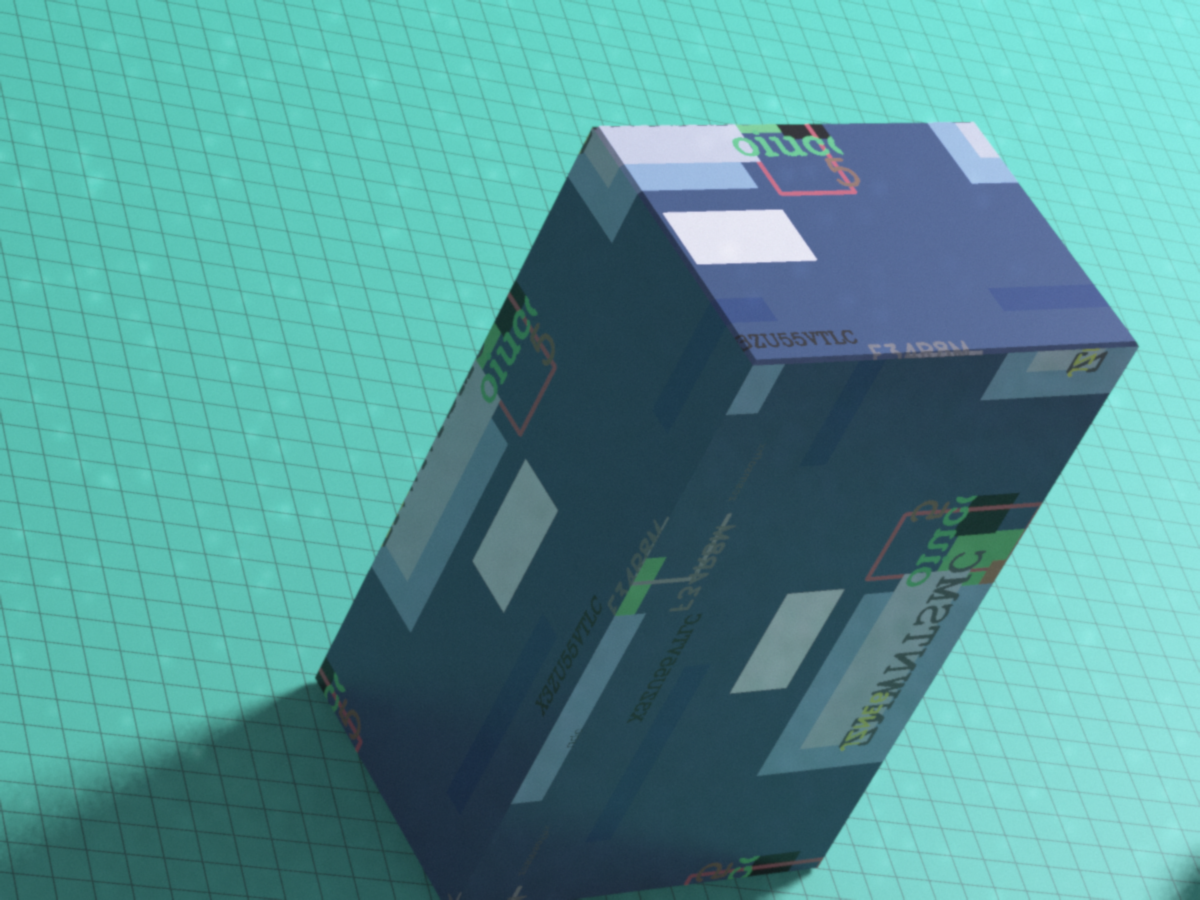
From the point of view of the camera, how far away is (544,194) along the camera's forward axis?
1157 mm

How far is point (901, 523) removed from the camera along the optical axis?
92.6 centimetres

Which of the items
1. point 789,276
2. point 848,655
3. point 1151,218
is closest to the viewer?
point 789,276

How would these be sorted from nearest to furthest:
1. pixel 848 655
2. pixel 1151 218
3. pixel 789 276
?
pixel 789 276, pixel 848 655, pixel 1151 218

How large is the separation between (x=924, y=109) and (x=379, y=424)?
0.25 metres

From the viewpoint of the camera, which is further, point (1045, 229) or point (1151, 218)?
point (1151, 218)

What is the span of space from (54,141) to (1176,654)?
11.46 inches

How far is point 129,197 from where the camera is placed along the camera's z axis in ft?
3.58

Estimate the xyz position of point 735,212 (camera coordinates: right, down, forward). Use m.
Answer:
(0.026, -0.045, 0.897)

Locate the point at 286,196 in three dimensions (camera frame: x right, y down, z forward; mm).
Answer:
(-74, -60, 1115)

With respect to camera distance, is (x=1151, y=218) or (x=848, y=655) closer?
(x=848, y=655)

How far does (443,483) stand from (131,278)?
14.9 cm

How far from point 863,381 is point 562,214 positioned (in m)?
0.07

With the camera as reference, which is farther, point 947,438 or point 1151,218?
point 1151,218

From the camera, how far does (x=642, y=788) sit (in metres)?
0.95

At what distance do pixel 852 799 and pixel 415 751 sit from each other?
9.8 centimetres

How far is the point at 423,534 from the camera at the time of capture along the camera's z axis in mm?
955

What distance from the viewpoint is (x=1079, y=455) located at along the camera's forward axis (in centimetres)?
116.5

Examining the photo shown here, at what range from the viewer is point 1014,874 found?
1036 millimetres

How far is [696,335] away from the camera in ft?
2.88

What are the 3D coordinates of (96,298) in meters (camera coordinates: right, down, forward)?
(-0.113, -0.034, 1.058)

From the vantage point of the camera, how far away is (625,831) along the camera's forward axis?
0.96 m

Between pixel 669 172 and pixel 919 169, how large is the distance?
6.2 cm
